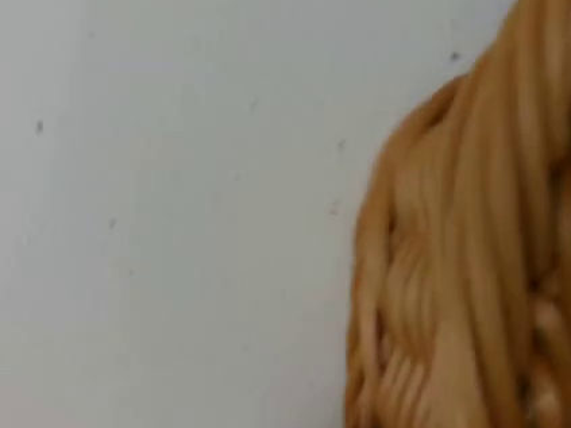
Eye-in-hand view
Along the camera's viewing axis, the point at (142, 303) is 5.6 in out.
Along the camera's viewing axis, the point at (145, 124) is 5.6 in out.
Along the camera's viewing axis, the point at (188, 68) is 5.7 in out.
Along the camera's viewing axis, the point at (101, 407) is 5.6 in out.
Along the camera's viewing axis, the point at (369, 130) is 6.1 in out.
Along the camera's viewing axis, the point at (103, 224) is 5.5 in out.
